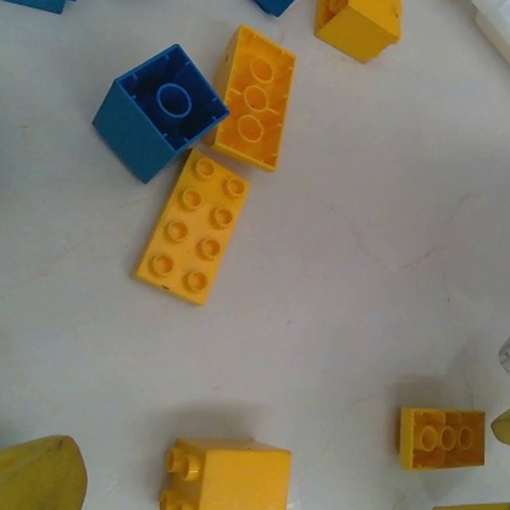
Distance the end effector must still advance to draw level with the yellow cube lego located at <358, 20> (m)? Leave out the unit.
0.229
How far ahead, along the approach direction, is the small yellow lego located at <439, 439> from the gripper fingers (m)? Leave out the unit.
0.132
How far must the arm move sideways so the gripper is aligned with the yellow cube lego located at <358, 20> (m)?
right 0.021
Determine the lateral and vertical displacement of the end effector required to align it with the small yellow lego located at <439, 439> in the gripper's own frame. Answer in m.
right 0.067, then down 0.122
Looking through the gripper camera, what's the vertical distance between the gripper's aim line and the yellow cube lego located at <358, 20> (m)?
up 0.088
